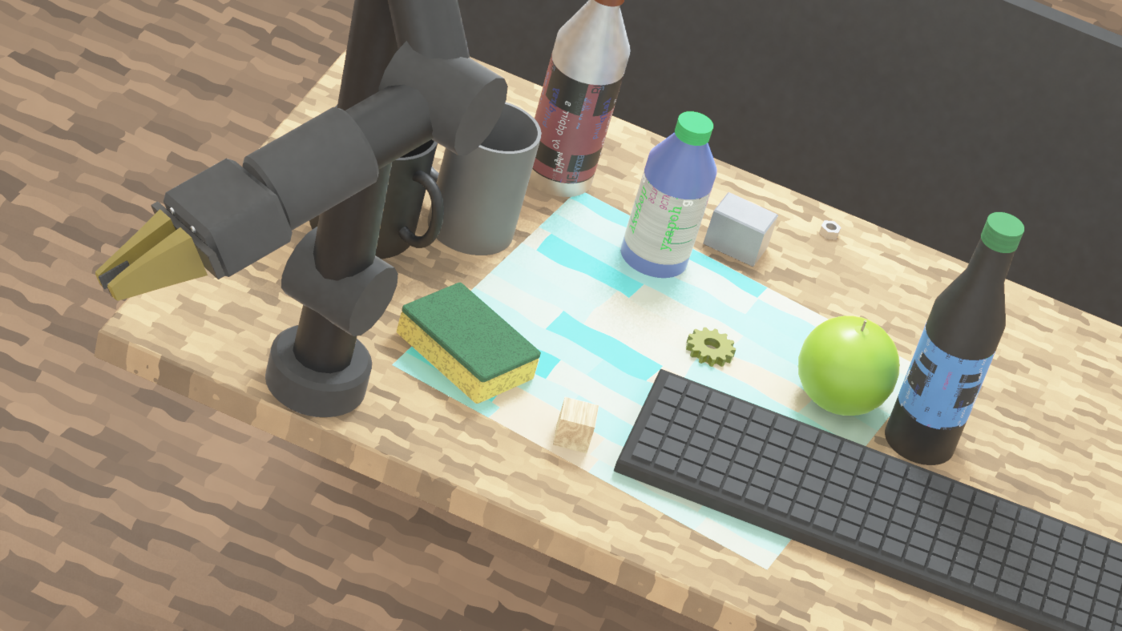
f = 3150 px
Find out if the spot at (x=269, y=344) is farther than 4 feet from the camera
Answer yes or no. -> Yes
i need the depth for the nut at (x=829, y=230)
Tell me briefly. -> About 9.2 feet.
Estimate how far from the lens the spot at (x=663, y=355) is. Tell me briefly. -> Somewhere near 8.6 feet.
